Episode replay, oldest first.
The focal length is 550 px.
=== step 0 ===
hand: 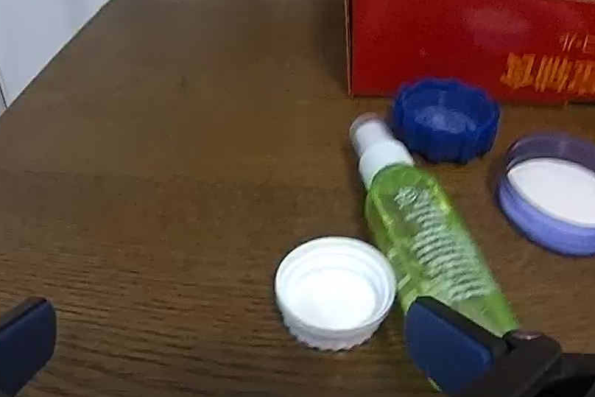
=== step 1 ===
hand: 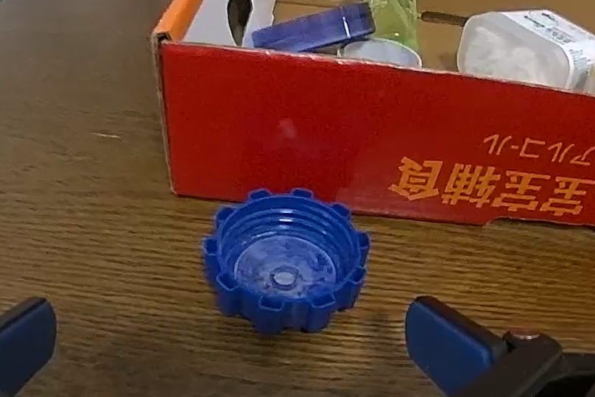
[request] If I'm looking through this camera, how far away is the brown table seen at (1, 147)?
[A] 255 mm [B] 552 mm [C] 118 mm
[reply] A
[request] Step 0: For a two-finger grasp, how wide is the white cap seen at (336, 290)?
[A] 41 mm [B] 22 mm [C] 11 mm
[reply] A
